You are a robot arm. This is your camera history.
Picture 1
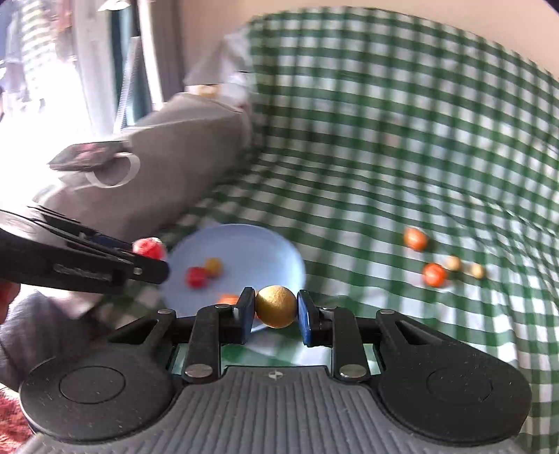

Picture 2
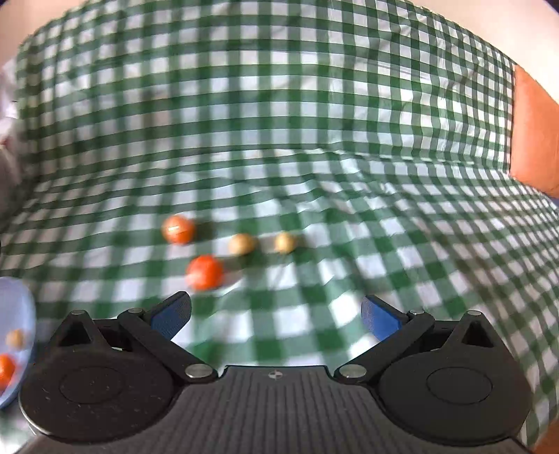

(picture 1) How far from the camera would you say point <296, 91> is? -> 0.599 m
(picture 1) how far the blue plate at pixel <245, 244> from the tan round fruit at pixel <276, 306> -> 0.291 m
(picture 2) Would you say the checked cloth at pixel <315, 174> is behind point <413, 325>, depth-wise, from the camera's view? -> yes
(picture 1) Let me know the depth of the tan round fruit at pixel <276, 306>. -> 0.125 m
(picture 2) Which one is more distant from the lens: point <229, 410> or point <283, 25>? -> point <283, 25>
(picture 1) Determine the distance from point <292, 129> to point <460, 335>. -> 0.599 m
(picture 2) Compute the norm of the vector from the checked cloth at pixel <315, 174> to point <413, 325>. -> 0.398 m
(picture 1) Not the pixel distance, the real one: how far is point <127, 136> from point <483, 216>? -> 0.760 m
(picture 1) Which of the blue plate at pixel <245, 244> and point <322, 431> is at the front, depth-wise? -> point <322, 431>
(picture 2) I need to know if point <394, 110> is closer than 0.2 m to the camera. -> no
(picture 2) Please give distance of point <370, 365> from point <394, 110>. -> 0.599 m
